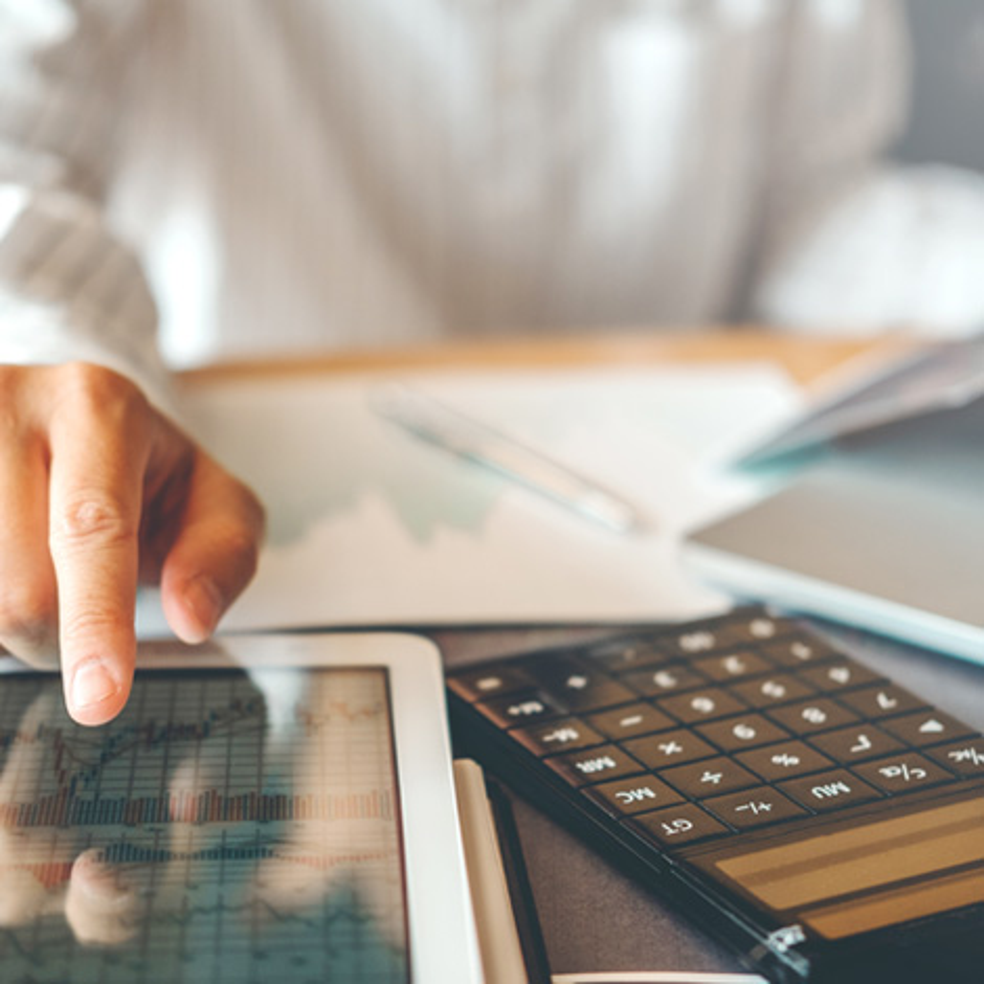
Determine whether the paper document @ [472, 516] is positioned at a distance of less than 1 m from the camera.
Yes

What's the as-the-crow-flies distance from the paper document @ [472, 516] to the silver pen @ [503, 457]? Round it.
0.04 m

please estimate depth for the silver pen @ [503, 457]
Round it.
0.66 m

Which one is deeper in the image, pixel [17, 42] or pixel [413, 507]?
Pixel [17, 42]

